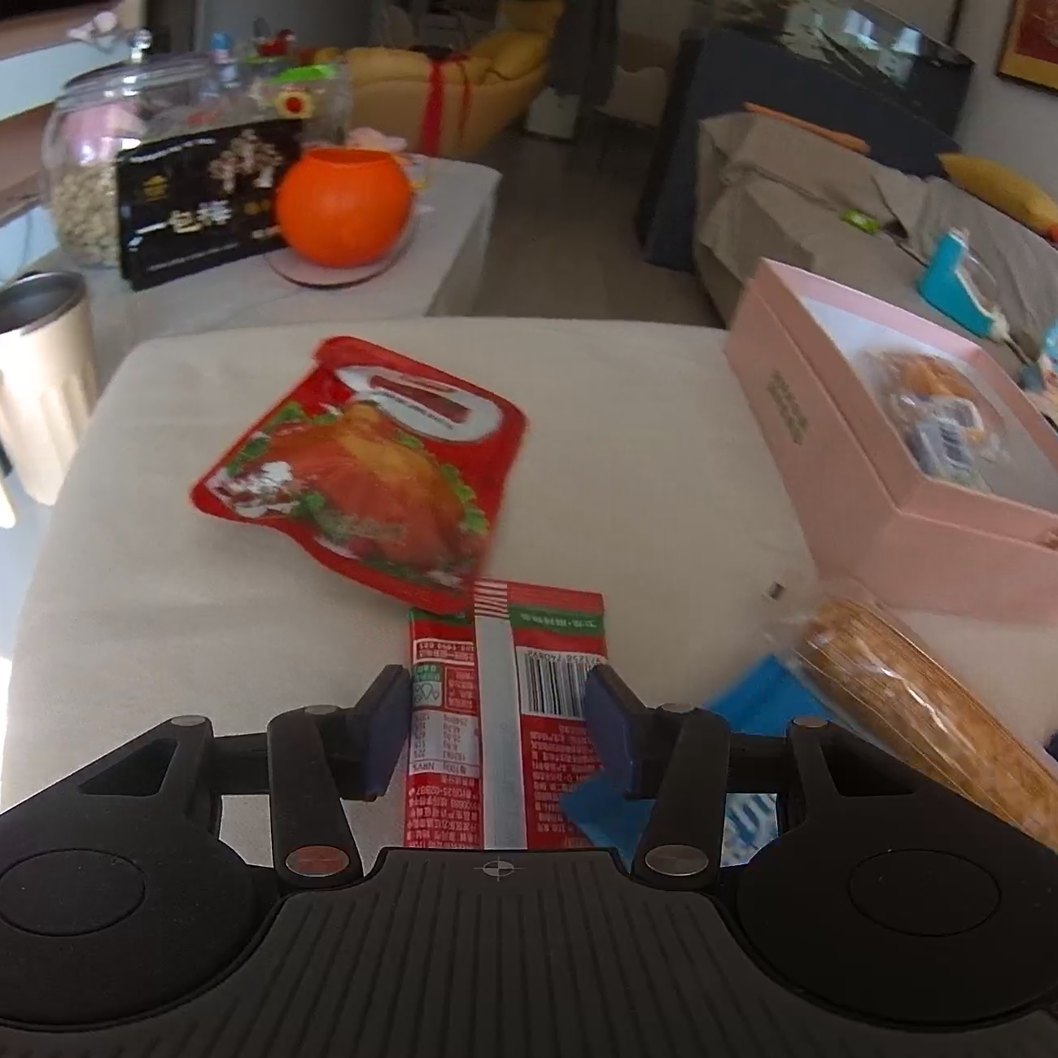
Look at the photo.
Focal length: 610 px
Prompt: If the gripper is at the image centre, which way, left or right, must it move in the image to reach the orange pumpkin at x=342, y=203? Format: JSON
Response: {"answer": "left"}

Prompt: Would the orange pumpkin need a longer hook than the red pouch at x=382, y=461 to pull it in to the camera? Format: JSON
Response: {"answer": "yes"}

